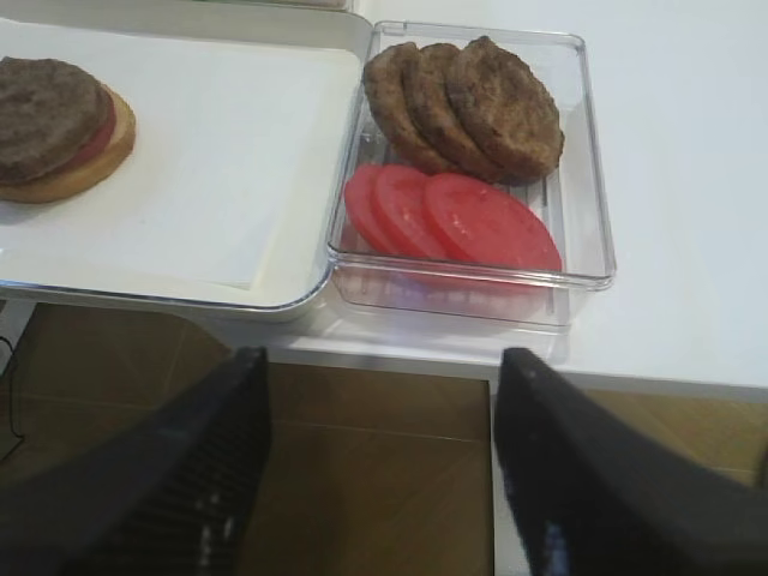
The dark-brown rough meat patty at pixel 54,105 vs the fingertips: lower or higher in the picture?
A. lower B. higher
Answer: B
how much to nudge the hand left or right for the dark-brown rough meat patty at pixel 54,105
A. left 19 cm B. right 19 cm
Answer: A
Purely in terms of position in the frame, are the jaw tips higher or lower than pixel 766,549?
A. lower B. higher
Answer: B
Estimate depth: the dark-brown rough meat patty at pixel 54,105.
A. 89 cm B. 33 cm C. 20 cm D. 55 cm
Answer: B
